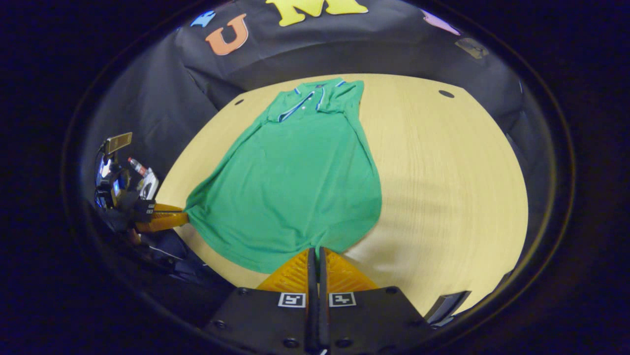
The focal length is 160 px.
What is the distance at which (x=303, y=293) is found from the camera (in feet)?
0.225

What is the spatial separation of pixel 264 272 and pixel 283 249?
0.050 m

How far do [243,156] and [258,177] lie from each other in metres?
0.093

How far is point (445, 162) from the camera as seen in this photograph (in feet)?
0.614

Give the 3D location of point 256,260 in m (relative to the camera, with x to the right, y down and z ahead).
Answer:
(-0.084, 0.126, 0.184)

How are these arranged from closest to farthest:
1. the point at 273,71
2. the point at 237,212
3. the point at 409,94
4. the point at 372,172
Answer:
the point at 372,172 → the point at 237,212 → the point at 409,94 → the point at 273,71

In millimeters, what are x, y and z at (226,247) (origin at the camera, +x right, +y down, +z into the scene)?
(-144, 120, 202)

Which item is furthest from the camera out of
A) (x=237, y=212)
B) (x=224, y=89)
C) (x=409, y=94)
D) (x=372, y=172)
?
(x=224, y=89)

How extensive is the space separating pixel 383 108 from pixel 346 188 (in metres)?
0.242

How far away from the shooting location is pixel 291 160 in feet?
0.886

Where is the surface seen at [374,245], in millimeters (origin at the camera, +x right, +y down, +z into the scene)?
(69, 85, 162)

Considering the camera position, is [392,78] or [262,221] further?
[392,78]

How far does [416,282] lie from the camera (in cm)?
11.7

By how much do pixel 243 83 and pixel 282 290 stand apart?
949 millimetres

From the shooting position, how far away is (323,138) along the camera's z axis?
0.281 meters

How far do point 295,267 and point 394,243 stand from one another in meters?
0.121

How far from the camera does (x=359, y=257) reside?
0.159 metres

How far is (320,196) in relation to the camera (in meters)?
0.216

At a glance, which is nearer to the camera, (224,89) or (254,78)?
(254,78)

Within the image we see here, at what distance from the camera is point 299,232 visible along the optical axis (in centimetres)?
19.5

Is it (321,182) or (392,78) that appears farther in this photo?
(392,78)

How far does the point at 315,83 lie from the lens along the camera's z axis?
465mm

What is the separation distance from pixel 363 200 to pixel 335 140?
0.135 m
